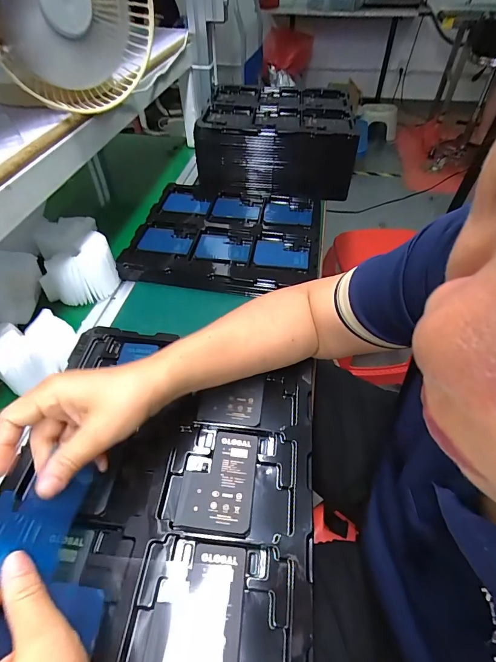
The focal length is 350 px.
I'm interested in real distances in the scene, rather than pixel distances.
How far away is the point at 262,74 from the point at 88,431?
7.559 feet

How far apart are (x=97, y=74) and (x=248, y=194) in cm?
32.3

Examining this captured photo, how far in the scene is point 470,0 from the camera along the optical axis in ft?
5.40

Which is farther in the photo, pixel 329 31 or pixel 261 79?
pixel 261 79

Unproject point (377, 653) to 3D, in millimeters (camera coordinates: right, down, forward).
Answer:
(140, 349, 378)

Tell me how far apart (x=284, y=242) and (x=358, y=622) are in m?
0.54

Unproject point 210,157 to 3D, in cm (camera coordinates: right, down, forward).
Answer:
(-7.3, -34.2, 69.0)

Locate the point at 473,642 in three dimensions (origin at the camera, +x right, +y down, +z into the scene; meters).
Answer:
(0.135, 0.187, 0.209)

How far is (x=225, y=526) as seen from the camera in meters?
0.30

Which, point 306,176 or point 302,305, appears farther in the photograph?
point 306,176

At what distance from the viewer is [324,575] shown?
17.85 inches

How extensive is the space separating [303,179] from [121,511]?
0.65 m

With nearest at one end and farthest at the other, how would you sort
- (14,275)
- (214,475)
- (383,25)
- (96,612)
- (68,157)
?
(96,612), (214,475), (68,157), (14,275), (383,25)

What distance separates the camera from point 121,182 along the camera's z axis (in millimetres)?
984

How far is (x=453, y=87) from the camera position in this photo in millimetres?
1908

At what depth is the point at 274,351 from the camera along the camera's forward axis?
1.211 ft

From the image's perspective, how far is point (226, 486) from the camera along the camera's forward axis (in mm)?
325

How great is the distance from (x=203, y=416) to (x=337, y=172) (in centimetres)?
55.1

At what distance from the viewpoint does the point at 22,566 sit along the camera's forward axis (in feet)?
0.73

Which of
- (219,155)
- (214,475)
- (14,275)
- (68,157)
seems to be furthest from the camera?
(219,155)

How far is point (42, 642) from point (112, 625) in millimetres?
84

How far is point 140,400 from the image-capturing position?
0.918 feet

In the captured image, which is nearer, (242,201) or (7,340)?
(7,340)
